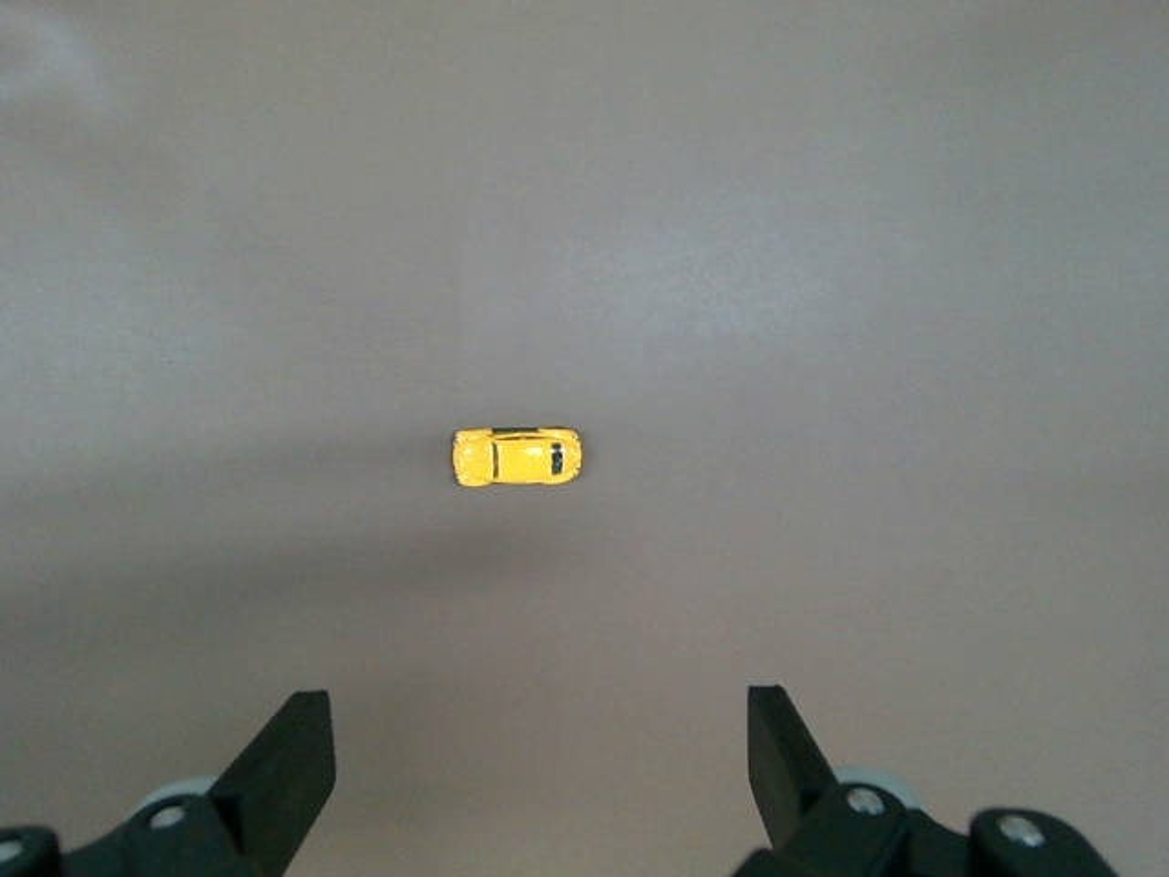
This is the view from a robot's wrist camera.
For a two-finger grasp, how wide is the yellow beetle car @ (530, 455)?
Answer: 4.4 centimeters
